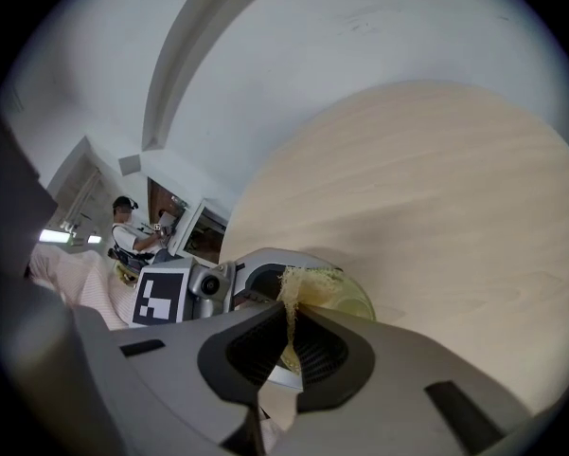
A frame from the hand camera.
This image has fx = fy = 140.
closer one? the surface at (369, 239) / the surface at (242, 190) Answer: surface at (369, 239)
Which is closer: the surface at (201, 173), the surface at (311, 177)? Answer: surface at (311, 177)
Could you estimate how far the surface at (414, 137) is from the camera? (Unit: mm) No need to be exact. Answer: 187
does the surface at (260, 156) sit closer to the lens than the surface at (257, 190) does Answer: nope
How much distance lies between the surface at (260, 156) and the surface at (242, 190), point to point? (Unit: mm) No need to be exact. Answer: 400
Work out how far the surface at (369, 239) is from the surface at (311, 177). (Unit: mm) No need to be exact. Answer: 205
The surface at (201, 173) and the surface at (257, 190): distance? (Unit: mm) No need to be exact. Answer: 997
